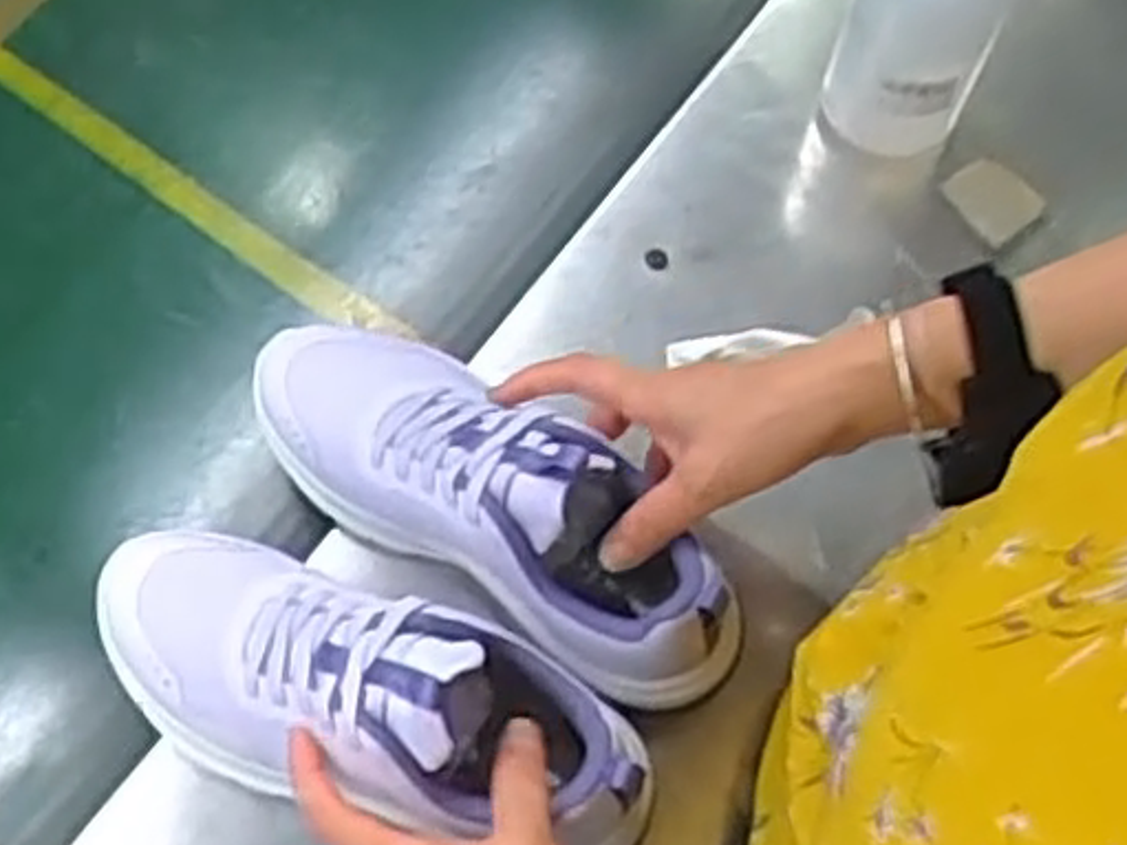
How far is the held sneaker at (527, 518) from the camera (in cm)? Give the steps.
Opposite edges: (261, 349), (739, 651)
True span parallel to the image plane: about 26.4 cm
Span in pixels = sqrt((739 - 261)^2 + (651 - 349)^2) = 565 px
Focal length: about 1420 px
Distance from the camera = focal length * true span / span in pixels = 1420 * 26.4 / 565 = 66.4 cm
